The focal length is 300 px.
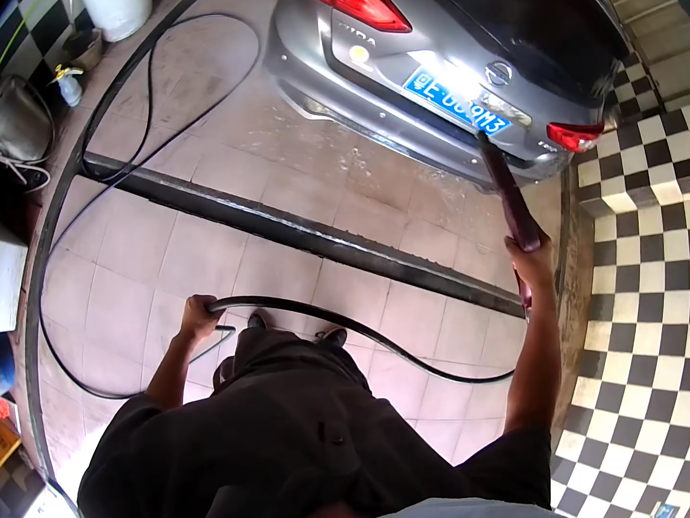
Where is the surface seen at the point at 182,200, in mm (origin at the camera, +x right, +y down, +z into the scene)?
(-778, -274, 1248)

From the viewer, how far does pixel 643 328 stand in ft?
4.965

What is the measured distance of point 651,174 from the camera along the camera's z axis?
4.574 feet

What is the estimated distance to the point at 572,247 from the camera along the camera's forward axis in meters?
2.000

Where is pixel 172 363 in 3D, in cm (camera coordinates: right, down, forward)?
(-28.8, 16.6, 40.8)

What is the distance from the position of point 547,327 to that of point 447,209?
54.67 inches

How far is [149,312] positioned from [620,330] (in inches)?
132.50

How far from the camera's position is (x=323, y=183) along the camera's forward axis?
1467 mm

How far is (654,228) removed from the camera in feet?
4.989

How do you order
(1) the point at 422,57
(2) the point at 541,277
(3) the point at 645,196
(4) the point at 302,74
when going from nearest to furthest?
(2) the point at 541,277, (1) the point at 422,57, (4) the point at 302,74, (3) the point at 645,196

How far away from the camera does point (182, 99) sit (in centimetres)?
121.9

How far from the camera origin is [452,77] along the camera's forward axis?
33.15 inches

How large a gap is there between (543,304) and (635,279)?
8.516ft

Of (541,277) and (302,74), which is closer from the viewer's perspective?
(541,277)

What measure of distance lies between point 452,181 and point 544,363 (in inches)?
57.93

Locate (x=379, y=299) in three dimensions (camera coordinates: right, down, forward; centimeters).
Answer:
(17.5, 20.7, 151.4)

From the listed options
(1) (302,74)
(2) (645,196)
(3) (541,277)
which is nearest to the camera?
(3) (541,277)

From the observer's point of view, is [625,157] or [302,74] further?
[625,157]

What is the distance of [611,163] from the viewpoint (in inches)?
68.12

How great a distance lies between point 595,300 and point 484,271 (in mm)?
1480

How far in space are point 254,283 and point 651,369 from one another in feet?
10.135

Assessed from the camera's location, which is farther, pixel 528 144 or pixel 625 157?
pixel 625 157

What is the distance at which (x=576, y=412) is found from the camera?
1841 millimetres
